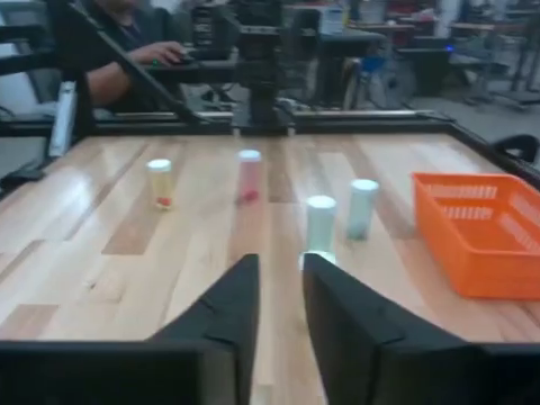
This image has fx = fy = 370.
Question: Robot, how far are your fingertips from the white cap at (159, 164)?
Answer: 13.7 inches

Question: is the gripper right of the orange basket at (488, 213)
Yes or no?
Answer: no

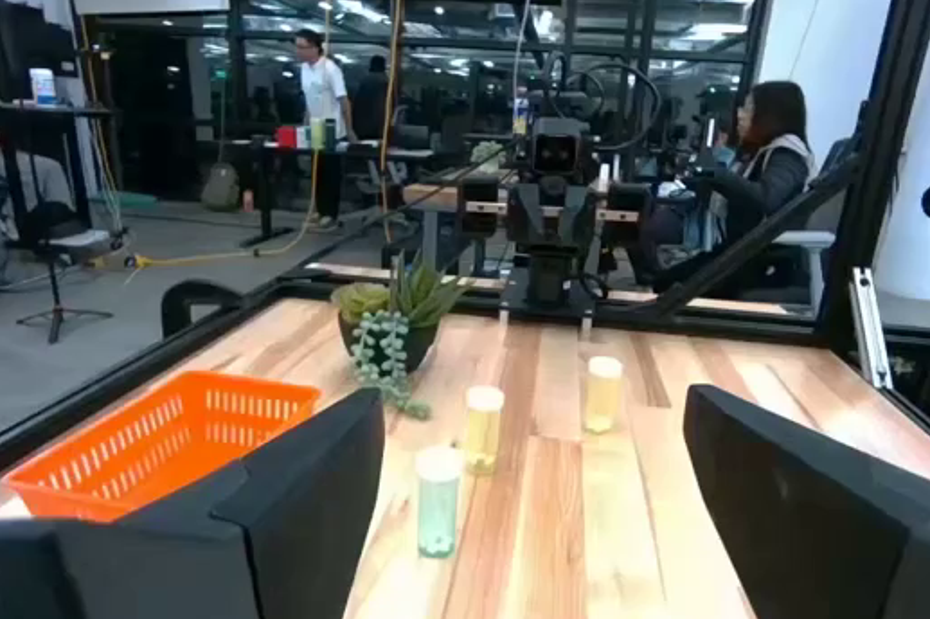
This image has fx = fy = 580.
Question: Robot, how far are your fingertips from the orange basket at (209, 416)?
Answer: 15.4 inches

Question: is the gripper right of the white cap at (605, 367)
Yes or no?
Answer: no

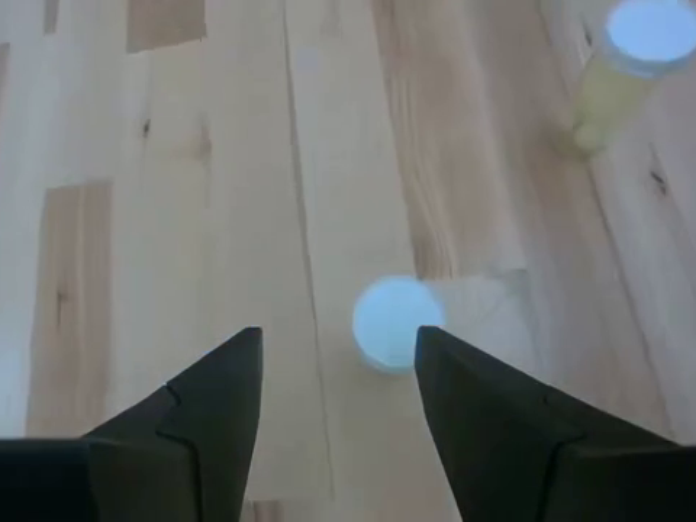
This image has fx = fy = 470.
Question: Robot, how far are your fingertips from the white cap at (657, 28)?
Answer: 5.6 inches

